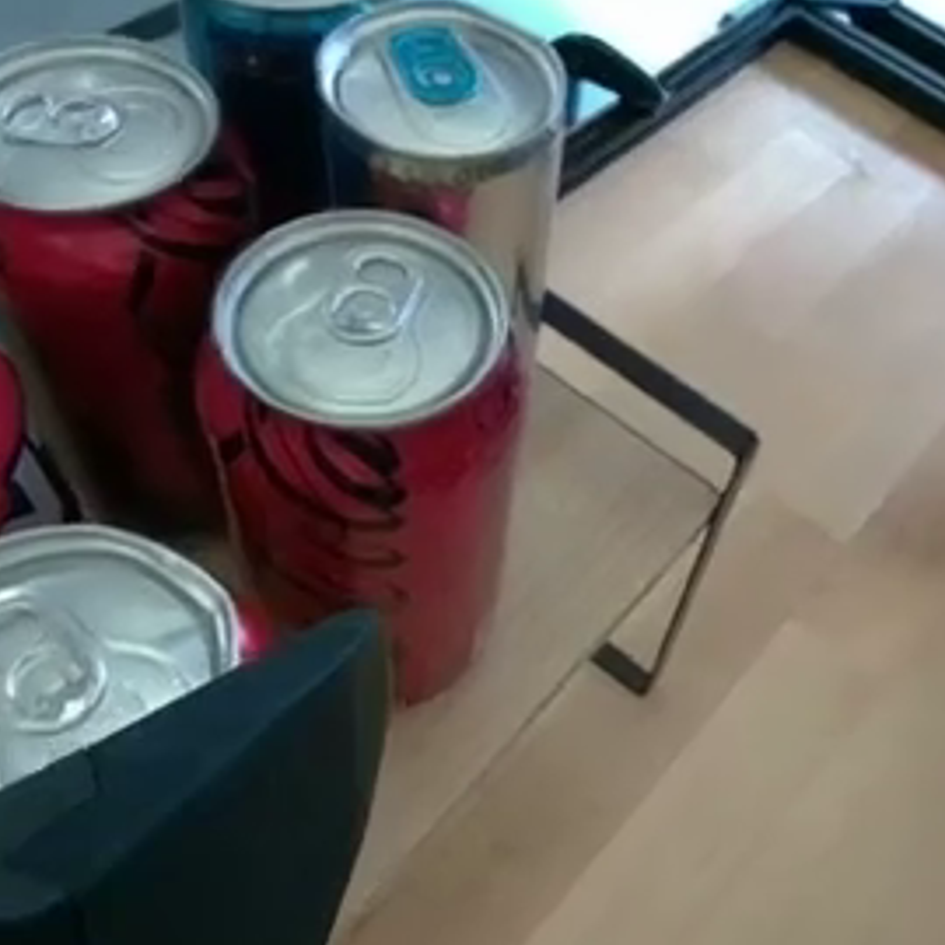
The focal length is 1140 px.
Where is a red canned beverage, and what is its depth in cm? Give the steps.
Position in the image: (362, 383)
Opposite edges: (209, 429), (507, 474)
Size in pixels = √((507 - 209)² + (474 - 429)²) = 301 px
True size ≈ 5.7 cm
Depth = focal length × true size / size in pixels = 1140 × 5.7 / 301 = 21.6 cm
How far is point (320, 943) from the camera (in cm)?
9.2
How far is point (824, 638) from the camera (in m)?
0.505
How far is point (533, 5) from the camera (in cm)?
218.9
